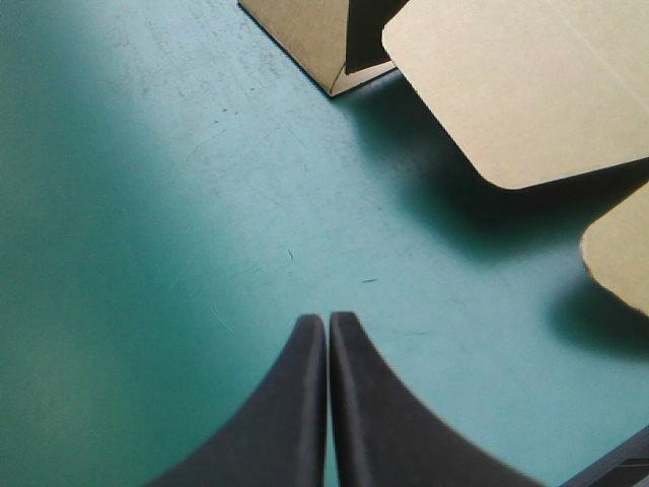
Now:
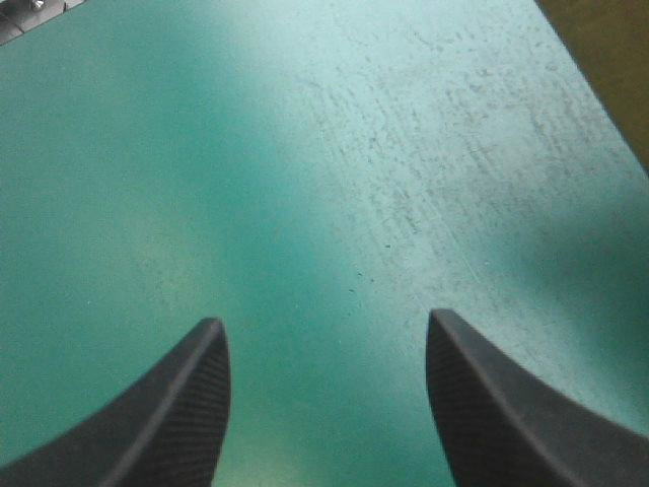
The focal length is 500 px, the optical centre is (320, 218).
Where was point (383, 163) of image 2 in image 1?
[251, 38]
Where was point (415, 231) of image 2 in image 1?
[277, 76]
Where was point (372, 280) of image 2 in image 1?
[236, 111]
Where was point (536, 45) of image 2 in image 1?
out of view
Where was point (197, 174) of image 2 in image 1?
[73, 60]
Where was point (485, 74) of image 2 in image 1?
out of view
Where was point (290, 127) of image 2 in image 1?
[168, 23]
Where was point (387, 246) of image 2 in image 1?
[252, 88]
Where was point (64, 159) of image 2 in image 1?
out of view
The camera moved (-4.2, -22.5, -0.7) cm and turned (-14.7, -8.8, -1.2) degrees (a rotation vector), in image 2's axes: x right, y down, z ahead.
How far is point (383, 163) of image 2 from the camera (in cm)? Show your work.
In image 1: (251, 38)
Lens distortion: small
With the camera's turn undone = (251, 38) rotated by (14.7, 8.8, 1.2) degrees = (330, -124)
Disparity in y = -124 - 163 = -287 px
Pixels from centre = -124 - 218 = -342 px
Depth = (focal length * move down - pixels from centre * move ahead) / disparity = (500 * (-22.5) - (-342) * (-0.7)) / (-287) = (-11250 - 239.4) / (-287) = -11489.4 / (-287) = 40.0 cm
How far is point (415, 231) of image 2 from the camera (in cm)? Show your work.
In image 1: (277, 76)
Lens distortion: small
With the camera's turn undone = (277, 76) rotated by (14.7, 8.8, 1.2) degrees = (359, -77)
Disparity in y = -77 - 231 = -308 px
Pixels from centre = -77 - 218 = -295 px
Depth = (focal length * move down - pixels from centre * move ahead) / disparity = (500 * (-22.5) - (-295) * (-0.7)) / (-308) = (-11250 - 206.5) / (-308) = -11456.5 / (-308) = 37.2 cm
